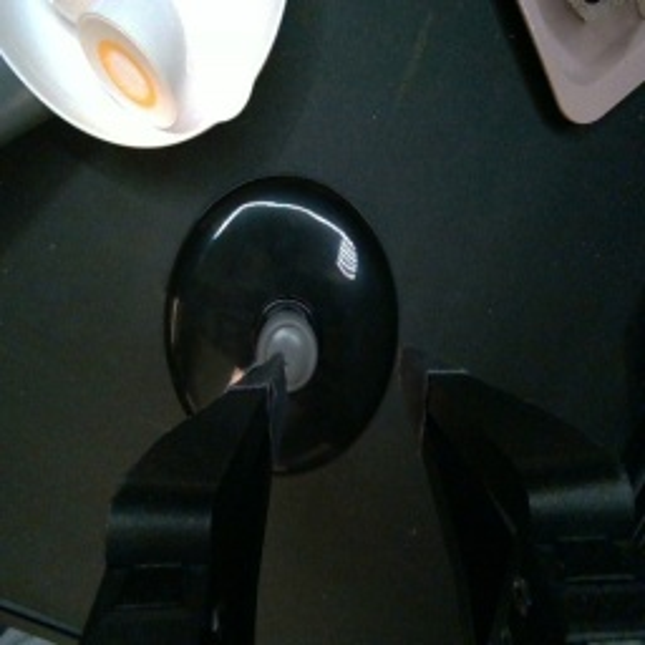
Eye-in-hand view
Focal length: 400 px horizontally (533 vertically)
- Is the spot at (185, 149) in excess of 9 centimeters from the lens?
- Yes
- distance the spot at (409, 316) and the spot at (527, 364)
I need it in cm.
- 7.7 centimeters
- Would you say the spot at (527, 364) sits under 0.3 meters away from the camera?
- Yes
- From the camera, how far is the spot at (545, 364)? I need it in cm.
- 23.2 centimeters
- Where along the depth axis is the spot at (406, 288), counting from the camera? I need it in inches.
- 8.4 inches
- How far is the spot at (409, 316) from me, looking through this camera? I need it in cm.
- 21.7 centimeters
